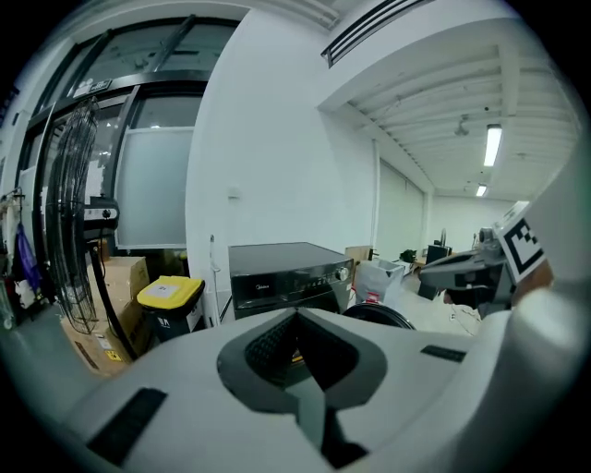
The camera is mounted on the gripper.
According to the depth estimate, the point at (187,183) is eighty-eight centimetres from the camera.
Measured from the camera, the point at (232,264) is fifty-five centimetres away.
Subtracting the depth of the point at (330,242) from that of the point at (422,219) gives two hundred twenty-nine centimetres.
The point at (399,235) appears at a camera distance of two hundred ninety-four centimetres.
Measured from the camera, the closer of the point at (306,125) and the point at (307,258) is the point at (307,258).
